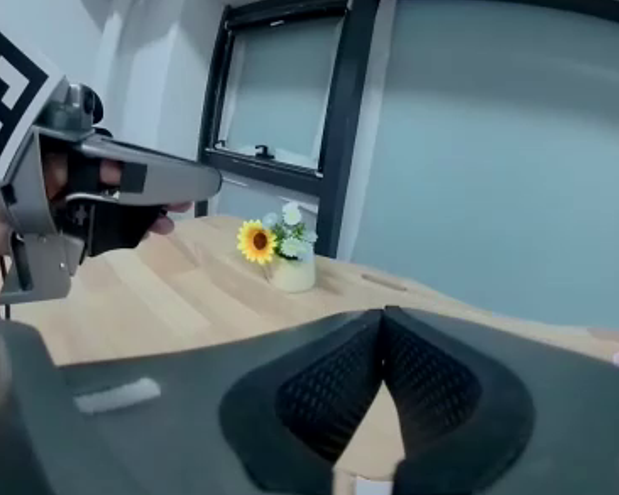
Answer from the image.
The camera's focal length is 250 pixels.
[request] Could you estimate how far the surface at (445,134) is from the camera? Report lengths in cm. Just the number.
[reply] 73.6
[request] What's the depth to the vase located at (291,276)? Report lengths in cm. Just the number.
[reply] 56.6
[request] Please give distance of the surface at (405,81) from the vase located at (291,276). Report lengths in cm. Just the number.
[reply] 79.1
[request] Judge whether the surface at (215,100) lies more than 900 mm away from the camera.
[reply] yes
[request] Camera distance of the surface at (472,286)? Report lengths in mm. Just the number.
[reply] 843
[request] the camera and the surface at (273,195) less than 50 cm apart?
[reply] no
